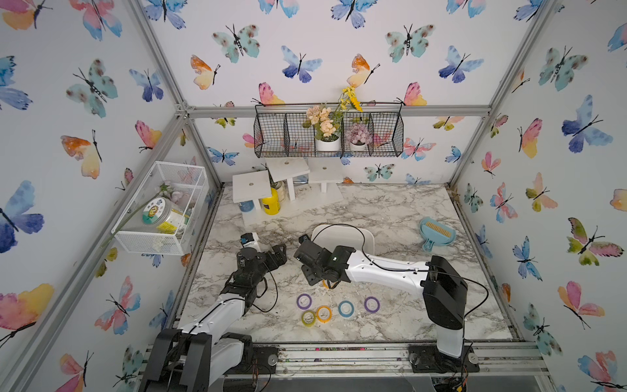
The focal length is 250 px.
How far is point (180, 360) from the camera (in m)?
0.457
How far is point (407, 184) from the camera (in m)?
1.251
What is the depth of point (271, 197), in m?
0.998
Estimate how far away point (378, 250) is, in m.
1.005
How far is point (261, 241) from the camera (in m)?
1.030
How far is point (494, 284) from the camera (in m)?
0.932
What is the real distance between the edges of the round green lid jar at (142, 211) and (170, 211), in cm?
8.3
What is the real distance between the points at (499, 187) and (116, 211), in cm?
124.0
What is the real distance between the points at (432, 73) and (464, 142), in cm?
37.1
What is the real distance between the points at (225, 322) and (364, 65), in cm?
88.7
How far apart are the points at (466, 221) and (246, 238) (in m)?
0.989
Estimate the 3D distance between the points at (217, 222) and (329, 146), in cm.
59.7
